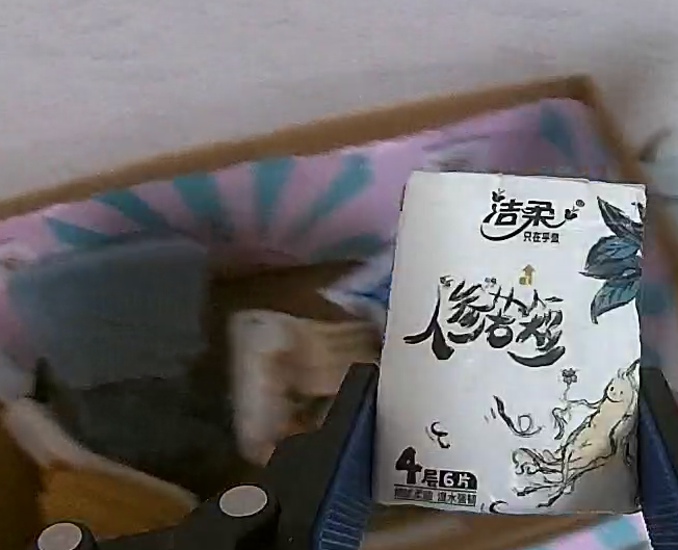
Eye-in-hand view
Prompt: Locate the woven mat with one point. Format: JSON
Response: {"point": null}

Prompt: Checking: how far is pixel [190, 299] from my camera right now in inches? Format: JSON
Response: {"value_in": 11.0}

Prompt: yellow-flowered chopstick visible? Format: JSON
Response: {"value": false}

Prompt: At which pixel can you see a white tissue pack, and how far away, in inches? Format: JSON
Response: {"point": [515, 349], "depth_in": 4.4}

